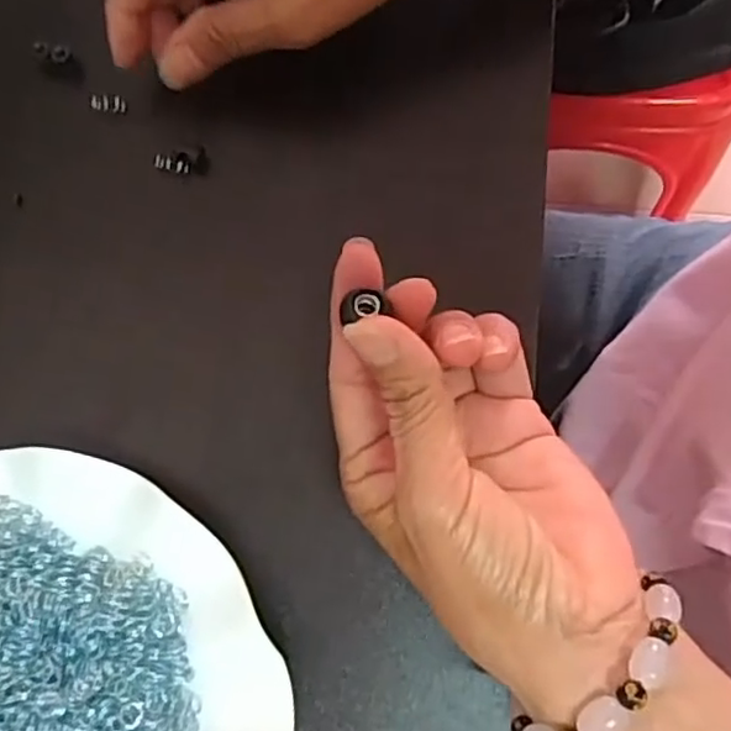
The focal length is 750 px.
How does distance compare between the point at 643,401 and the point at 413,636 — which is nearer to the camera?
the point at 413,636

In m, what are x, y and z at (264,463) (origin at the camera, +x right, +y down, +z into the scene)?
(-0.039, 0.037, 0.288)

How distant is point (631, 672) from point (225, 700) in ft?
0.433

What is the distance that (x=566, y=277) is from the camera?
470 millimetres

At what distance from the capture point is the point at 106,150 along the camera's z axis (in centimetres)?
31.0

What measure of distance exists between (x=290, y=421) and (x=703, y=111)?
1.779 feet

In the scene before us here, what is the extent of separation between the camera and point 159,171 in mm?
306

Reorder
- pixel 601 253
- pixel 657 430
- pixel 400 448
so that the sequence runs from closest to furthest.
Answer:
pixel 400 448 → pixel 657 430 → pixel 601 253

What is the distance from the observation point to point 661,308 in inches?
14.79

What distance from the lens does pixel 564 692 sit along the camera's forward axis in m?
0.214

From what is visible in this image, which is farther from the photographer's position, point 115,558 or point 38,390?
point 38,390

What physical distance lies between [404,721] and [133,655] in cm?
9.6

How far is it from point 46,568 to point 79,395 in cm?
7.0

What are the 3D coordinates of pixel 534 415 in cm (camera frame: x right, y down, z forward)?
(5.6, 1.6, 25.2)

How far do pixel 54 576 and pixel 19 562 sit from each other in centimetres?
1.3

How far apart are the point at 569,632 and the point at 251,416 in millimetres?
140

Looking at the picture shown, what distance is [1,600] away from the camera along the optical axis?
25.0 centimetres

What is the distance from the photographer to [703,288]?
0.368 metres

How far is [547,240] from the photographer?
0.489 meters

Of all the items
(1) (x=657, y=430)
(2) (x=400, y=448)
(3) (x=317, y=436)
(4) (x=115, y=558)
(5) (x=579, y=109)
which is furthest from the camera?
(5) (x=579, y=109)

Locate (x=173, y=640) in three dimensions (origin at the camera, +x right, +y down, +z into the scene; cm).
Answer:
(-6.6, 9.4, 25.8)

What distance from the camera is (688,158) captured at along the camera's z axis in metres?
0.708

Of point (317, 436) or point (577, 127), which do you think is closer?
point (317, 436)
